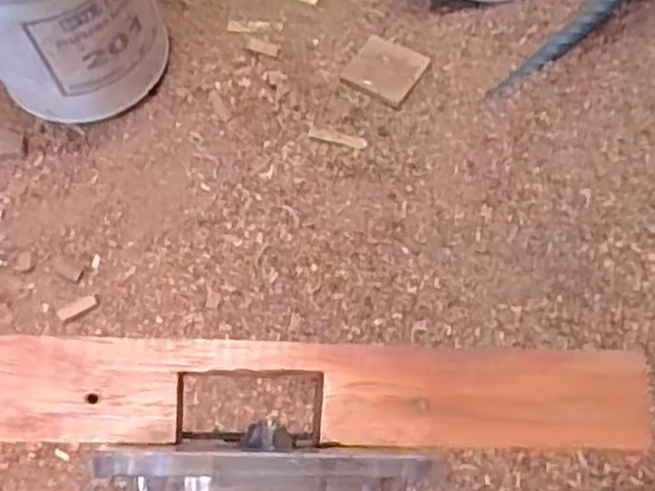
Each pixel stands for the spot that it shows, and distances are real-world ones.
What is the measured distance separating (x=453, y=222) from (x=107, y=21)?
14.57 inches

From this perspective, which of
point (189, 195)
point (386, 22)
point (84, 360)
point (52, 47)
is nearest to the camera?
point (84, 360)

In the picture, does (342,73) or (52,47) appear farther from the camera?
(342,73)

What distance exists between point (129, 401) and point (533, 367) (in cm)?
12.1

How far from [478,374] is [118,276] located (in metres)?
0.540

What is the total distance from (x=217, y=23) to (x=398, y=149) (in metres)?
0.269

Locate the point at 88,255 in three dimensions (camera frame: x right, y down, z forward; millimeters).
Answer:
(-230, 10, 718)

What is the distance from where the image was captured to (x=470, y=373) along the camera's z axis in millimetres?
225

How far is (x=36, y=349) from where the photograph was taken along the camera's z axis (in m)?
0.212

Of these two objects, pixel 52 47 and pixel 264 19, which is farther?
pixel 264 19

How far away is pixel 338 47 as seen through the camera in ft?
2.723

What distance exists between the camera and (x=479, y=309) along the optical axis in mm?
674

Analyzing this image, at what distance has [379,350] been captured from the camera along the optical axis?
0.225 m

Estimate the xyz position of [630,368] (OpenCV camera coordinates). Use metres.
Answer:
(0.093, 0.038, 0.228)

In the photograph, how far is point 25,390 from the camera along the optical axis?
20.8 cm

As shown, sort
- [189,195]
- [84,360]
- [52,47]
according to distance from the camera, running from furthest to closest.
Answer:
[189,195] > [52,47] > [84,360]

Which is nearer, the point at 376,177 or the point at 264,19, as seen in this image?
the point at 376,177

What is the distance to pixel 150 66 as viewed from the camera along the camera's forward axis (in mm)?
784

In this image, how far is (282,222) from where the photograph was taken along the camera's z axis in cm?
72.4

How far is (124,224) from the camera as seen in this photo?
0.733 m

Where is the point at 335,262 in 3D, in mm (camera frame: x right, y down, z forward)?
(7, 16, 697)

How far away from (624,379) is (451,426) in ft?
0.186
